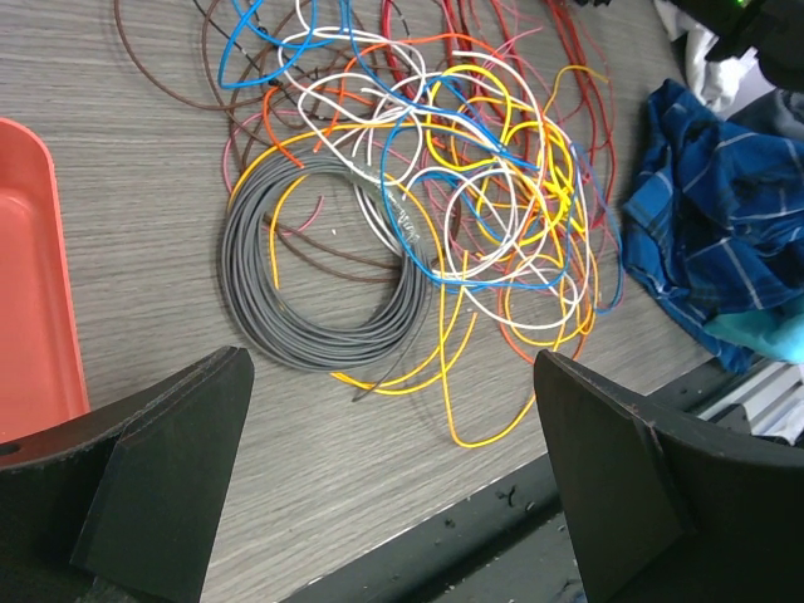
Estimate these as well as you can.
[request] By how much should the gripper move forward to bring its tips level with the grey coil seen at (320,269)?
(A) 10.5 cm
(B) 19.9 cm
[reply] A
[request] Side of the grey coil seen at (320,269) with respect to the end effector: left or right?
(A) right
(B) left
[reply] B
